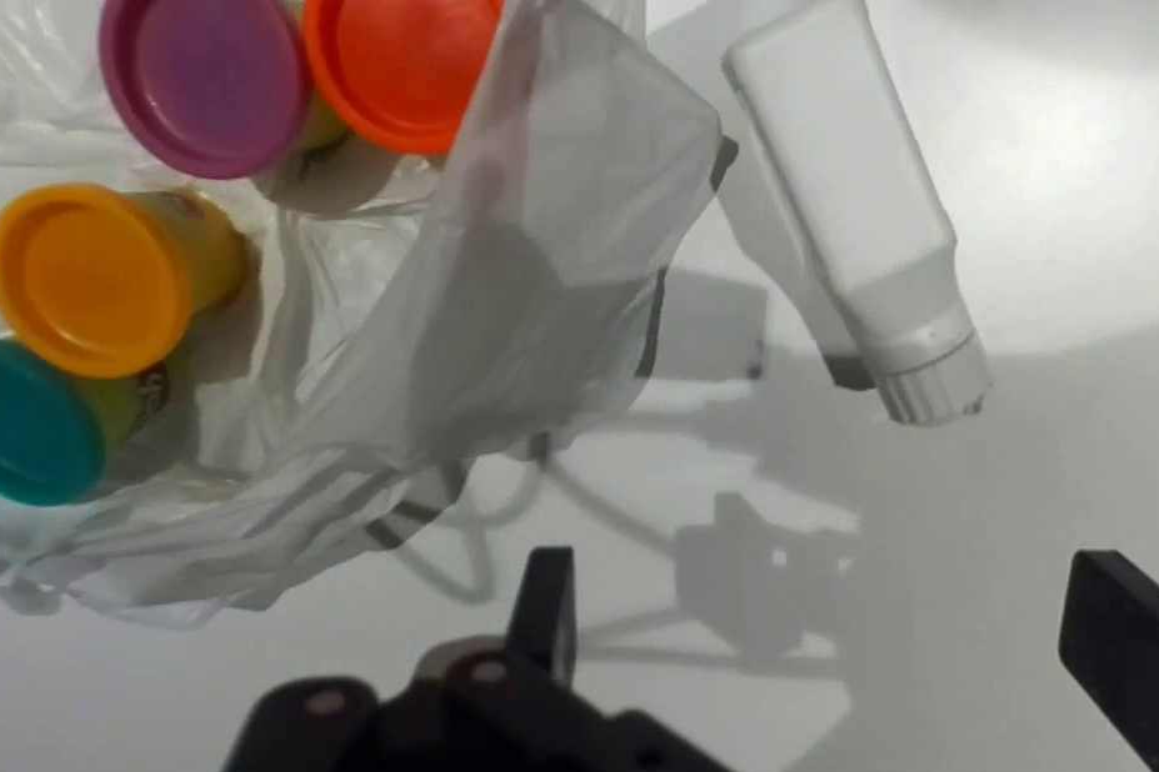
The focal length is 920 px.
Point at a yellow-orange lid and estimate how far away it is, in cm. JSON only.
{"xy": [81, 254], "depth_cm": 24.2}
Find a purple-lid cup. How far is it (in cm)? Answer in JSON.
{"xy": [204, 60], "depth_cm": 22.1}
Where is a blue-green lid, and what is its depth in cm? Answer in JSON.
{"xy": [10, 416], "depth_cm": 25.5}
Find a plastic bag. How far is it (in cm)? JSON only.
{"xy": [431, 339], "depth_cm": 21.9}
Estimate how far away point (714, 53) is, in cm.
26.1
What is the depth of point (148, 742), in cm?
37.6
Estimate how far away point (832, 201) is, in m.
0.223
